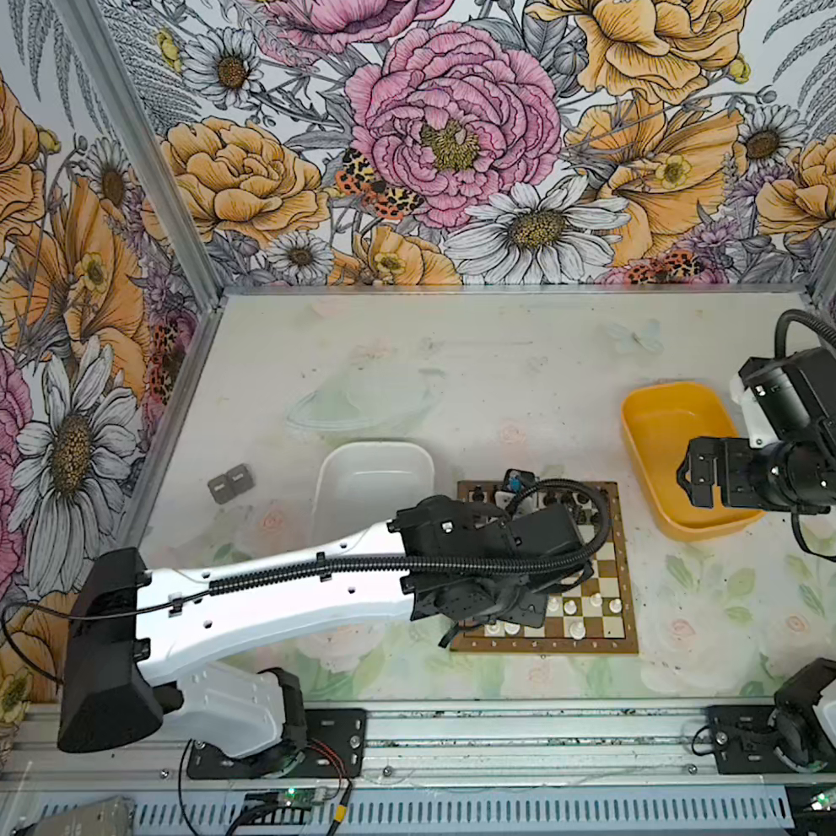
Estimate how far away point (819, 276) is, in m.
1.26
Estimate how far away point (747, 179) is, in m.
1.10
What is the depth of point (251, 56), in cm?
94.5
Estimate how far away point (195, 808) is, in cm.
71.4
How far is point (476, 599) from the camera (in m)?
0.48
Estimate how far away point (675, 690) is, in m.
0.80
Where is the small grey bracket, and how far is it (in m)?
(239, 479), 0.960 m
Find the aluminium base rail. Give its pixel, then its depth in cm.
(412, 745), 76.6 cm
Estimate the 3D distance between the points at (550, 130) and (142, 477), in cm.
86.3
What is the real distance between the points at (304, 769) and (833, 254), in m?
1.18
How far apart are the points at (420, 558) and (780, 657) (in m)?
0.59
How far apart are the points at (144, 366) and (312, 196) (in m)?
0.40
